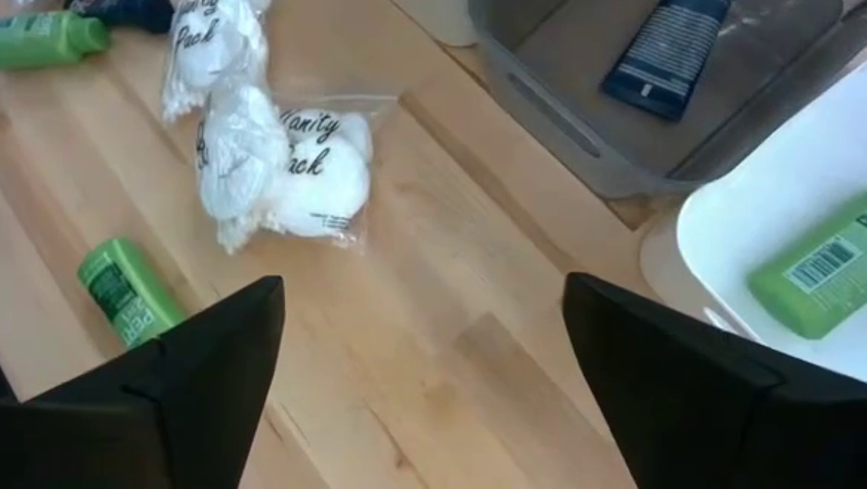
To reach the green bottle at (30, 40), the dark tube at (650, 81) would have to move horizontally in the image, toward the left.
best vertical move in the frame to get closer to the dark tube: up
